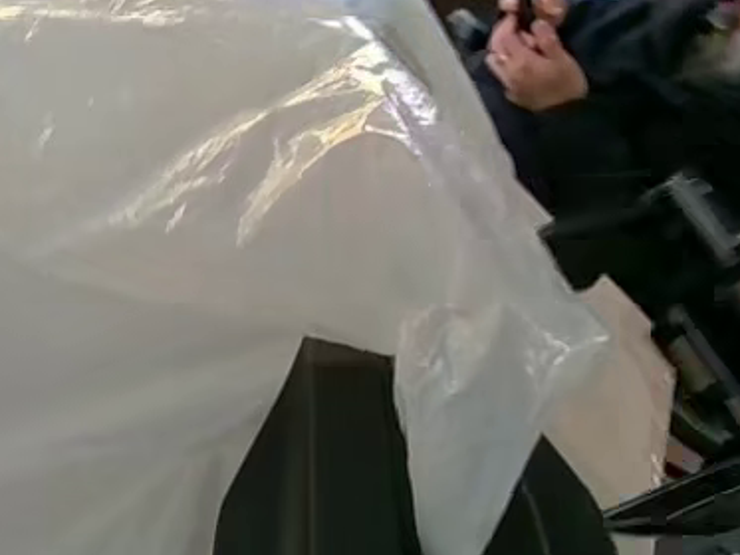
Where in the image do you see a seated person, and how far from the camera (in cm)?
(699, 16), 108.2 cm

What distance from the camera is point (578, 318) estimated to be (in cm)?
8.4

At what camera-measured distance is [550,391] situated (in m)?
0.072

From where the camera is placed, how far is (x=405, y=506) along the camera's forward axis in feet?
0.203

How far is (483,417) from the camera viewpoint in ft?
0.219

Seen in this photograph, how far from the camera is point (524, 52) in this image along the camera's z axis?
3.201ft

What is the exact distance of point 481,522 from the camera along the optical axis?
62 mm

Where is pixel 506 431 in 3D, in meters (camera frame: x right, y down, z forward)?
(0.011, 0.013, 0.067)

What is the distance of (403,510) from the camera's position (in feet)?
0.202

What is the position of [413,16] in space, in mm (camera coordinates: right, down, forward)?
(45, -277, 833)

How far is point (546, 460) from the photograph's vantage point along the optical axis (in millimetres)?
73
